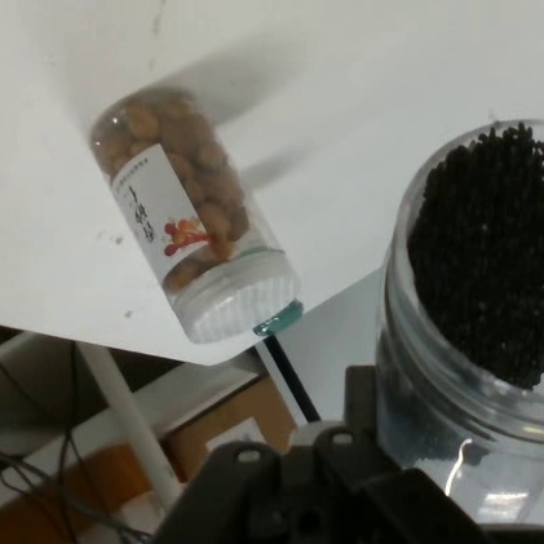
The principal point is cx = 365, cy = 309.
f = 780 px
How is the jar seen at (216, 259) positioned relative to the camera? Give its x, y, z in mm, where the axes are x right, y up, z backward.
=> (-73, 25, -380)
